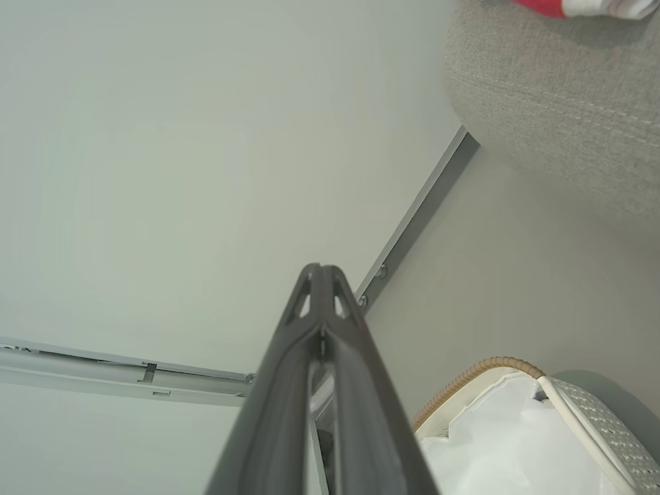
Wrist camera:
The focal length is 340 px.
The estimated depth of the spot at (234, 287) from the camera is 744 millimeters.
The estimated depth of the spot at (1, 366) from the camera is 607 millimeters.
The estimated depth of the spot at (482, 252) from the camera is 629 millimeters.
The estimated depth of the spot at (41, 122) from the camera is 487 millimeters.
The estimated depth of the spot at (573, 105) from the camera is 193 millimeters.
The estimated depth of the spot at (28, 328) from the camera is 675 millimeters.
